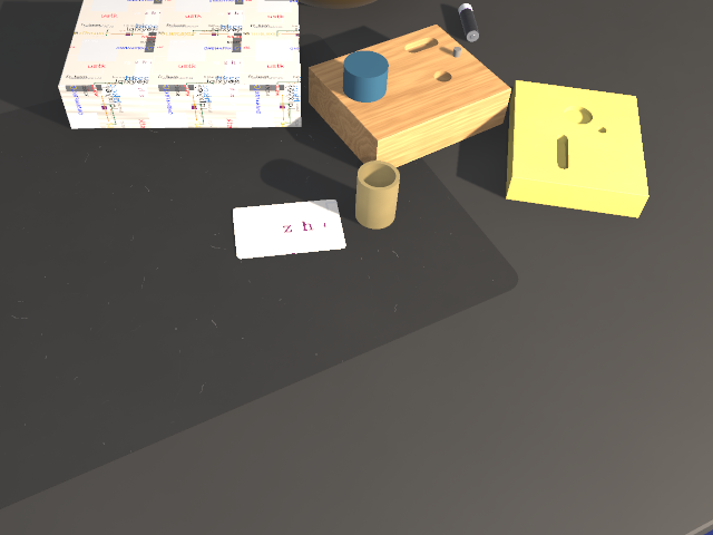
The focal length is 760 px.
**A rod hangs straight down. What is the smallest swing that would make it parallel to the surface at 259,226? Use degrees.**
90

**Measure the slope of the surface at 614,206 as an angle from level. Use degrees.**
90

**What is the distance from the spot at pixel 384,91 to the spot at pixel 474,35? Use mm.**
177

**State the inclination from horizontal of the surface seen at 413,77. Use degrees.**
0

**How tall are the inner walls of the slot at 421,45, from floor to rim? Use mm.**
6

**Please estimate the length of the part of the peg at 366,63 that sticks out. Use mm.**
26

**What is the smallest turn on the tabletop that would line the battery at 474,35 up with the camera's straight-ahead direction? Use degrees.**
7

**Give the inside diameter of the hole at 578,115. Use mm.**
26

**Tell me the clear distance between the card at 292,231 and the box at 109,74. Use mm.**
94

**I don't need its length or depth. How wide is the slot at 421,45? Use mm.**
15

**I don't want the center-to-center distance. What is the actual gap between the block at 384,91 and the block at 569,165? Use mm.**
6

